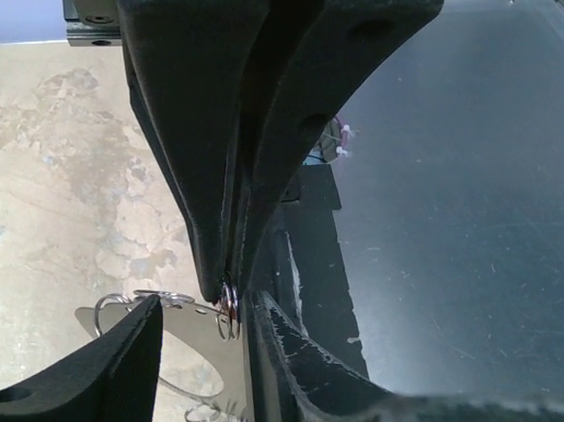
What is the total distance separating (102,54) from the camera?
2.171 ft

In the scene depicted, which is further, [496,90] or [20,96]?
[496,90]

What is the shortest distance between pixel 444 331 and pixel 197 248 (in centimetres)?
35.7

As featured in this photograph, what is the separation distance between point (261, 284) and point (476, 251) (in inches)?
8.69

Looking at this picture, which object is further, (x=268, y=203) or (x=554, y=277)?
(x=554, y=277)

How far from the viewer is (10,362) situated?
0.387 meters

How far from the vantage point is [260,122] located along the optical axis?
0.103 m

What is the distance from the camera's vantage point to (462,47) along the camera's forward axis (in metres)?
0.711

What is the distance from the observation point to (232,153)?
0.112m

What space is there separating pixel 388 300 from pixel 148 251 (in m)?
0.239

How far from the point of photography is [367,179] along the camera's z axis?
540mm

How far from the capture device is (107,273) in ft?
1.473

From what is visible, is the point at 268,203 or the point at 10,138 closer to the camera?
the point at 268,203

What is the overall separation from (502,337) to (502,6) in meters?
0.583

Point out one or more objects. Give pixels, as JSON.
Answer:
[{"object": "flat silvery key", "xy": [192, 339]}]

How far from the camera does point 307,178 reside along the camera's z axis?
53.5cm

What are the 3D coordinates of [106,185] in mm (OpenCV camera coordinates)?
(-199, -29, 516)

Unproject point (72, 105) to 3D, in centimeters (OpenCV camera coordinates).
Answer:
(-27.4, -13.9, 59.3)
